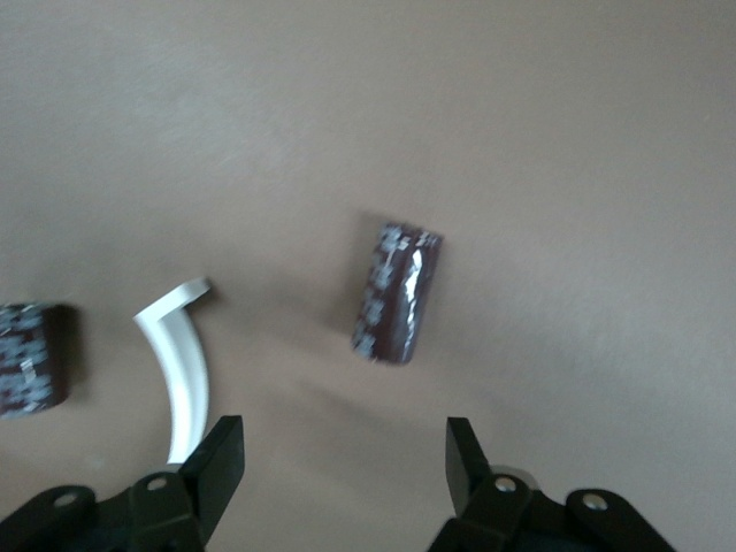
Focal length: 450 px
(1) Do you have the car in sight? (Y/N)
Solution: N
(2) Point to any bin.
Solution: no bin in this image
